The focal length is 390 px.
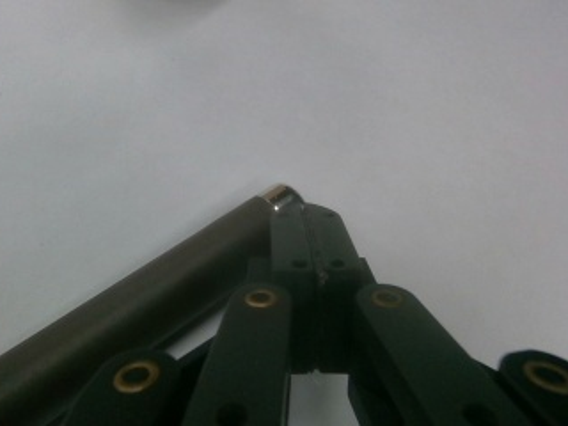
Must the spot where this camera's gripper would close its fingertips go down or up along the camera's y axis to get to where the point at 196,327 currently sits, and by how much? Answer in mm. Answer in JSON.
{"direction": "down", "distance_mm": 20}

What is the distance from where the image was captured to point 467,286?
0.421 feet

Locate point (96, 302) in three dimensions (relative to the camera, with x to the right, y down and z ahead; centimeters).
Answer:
(-4.1, 1.9, 8.1)

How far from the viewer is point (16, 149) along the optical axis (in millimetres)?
122

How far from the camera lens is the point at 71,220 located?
0.114 metres

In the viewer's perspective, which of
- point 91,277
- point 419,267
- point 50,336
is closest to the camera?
point 50,336

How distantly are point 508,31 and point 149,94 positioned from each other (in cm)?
18.1

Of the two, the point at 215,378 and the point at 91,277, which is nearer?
the point at 215,378

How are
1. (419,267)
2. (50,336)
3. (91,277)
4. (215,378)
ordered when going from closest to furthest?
(215,378)
(50,336)
(91,277)
(419,267)

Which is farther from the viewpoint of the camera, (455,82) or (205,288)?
(455,82)

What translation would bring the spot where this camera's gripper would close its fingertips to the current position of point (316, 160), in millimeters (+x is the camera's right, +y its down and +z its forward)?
(8, -27, 27)

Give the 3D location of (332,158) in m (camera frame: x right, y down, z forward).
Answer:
(0.018, -0.020, 0.143)

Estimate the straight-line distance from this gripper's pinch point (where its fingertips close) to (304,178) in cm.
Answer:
3.0

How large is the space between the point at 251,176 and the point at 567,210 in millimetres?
121

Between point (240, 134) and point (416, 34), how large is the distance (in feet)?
0.350

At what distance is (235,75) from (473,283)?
0.379 ft

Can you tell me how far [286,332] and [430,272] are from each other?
0.272 ft

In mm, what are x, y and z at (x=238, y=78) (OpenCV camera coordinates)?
(-18, -53, 153)

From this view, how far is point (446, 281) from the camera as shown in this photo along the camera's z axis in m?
0.128

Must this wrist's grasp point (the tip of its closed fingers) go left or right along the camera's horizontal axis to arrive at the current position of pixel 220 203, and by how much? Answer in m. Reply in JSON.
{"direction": "left", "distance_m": 0.025}

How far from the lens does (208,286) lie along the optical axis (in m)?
0.087

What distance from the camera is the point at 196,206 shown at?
0.406ft

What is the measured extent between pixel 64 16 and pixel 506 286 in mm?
195

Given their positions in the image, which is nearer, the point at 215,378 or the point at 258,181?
the point at 215,378

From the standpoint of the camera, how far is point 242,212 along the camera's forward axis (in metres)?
0.097

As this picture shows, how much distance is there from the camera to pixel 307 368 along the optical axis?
75mm

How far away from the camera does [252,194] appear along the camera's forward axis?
0.426 feet
